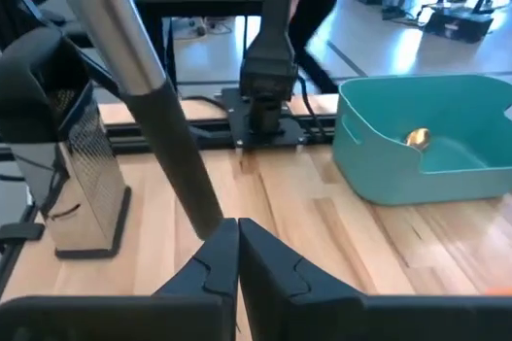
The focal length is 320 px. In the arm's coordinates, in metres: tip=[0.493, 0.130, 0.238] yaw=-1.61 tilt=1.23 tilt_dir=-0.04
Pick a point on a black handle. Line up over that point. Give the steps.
Black handle: at (26, 85)
Spot straight below the gripper: below the picture
Error right in the picture ≈ -0.158 m
Error up in the picture ≈ 0.167 m
Picture right, in the arm's axes = (cos(yaw), sin(yaw)) = (cos(-1.61), sin(-1.61)) = (-0.039, -0.999)
Picture up, in the arm's axes = (-sin(yaw), cos(yaw)) = (0.999, -0.039)
Move = error right × picture right + error up × picture up = -0.158 × (-0.039, -0.999) + 0.167 × (0.999, -0.039) = (0.173, 0.151) m
New position = tip + move = (0.493, 0.130) + (0.173, 0.151) = (0.666, 0.281) m
Distance to move = √(0.173² + 0.151²) = 0.230 m
Already lined up (within 0.02 m)? 0.230 ≥ 0.02, so no
